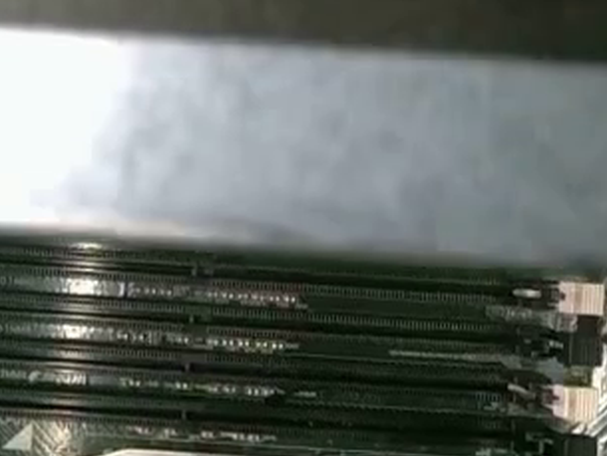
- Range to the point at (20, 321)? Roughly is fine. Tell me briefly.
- Its depth is about 7 in.
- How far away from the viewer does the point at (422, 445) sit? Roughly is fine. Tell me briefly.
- It's 7 in away.
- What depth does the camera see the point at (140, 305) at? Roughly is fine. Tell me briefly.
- It's roughly 7 in from the lens.
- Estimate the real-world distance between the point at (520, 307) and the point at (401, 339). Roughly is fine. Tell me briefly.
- It's about 1 in.
